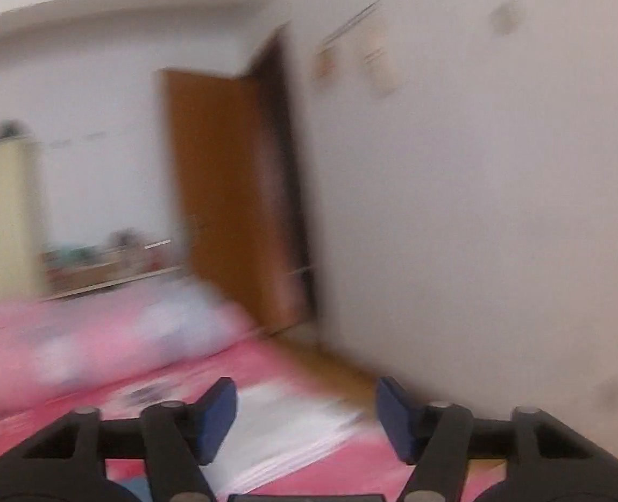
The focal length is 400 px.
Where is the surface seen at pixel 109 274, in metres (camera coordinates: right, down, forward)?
(-1.280, 0.130, 2.364)

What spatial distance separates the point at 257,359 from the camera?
1.149m

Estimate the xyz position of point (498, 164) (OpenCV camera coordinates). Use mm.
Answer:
(605, -288, 1174)

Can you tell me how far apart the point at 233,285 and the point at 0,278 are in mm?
1605

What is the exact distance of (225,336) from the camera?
1188 millimetres

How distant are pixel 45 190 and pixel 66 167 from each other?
0.218m

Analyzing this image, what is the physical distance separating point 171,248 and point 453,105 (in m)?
1.978

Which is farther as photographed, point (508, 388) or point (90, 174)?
point (90, 174)

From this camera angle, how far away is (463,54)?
1185mm

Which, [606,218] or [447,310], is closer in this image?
[606,218]

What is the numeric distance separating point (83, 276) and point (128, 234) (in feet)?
1.551

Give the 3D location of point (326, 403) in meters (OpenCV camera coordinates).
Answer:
(0.033, 0.276, 0.695)

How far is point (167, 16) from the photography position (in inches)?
105.37

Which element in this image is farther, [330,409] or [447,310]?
[447,310]

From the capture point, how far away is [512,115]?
1.080 m

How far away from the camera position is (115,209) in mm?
2623

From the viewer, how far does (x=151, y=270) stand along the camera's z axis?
8.092 ft

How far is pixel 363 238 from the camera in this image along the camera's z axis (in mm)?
1926

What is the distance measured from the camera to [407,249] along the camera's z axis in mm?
1652

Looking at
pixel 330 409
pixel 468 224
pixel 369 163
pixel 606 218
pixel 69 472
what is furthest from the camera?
pixel 369 163

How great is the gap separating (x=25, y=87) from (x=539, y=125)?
3147 millimetres

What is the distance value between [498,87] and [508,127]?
0.135 meters

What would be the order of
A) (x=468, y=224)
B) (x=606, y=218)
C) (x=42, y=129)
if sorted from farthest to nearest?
(x=42, y=129), (x=468, y=224), (x=606, y=218)
